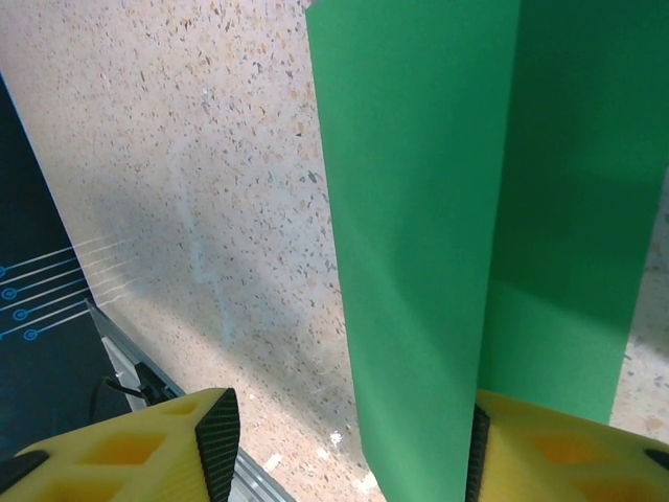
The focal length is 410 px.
Of point (x=578, y=30) and point (x=169, y=299), the shallower in depth is point (x=578, y=30).
Along the camera's viewing axis, point (x=551, y=191) is 9cm out.
The distance between the lens and point (x=224, y=430) is 8cm.
The Euclidean distance from point (x=551, y=191) to point (x=578, y=30) measures 3cm.
Point (x=279, y=393) and point (x=224, y=430) sit about 18cm from each other.
Behind point (x=279, y=393), at a greater camera distance, sits point (x=83, y=388), by 45cm.
